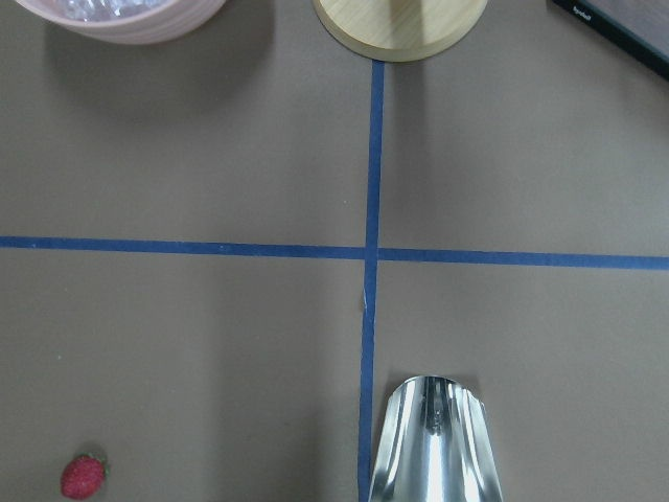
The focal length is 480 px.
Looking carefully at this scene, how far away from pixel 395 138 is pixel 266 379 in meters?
0.221

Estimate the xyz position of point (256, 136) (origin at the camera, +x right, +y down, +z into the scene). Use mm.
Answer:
(-66, -94, 402)

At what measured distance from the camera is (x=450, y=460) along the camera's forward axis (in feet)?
1.173

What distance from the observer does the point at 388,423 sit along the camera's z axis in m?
0.371

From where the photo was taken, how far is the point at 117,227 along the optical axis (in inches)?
16.01

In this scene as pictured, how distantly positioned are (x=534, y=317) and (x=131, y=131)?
0.364 metres

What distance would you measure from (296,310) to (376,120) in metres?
0.168

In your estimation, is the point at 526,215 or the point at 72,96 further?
the point at 72,96

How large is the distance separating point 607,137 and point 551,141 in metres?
0.044

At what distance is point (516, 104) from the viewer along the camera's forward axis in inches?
15.25

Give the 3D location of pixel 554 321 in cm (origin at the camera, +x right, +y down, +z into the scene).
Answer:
(17.0, 5.6, 37.6)

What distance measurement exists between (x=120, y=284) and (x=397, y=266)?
0.230 metres

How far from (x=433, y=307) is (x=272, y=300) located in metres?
0.130

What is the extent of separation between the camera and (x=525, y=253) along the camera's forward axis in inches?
14.98

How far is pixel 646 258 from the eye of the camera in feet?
1.225

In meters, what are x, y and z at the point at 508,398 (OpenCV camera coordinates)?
(0.134, 0.116, 0.376)

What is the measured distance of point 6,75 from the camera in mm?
421

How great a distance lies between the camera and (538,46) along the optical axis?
38.8 cm

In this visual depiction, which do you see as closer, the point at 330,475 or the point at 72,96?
the point at 330,475

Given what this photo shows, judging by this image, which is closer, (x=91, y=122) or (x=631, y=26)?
(x=631, y=26)

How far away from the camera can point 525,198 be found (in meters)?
0.383
